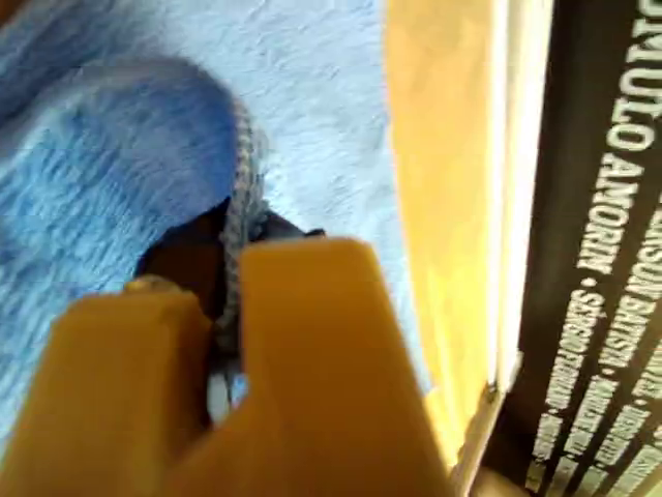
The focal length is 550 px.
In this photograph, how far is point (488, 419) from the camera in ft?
2.06

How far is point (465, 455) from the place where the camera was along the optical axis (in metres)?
0.61
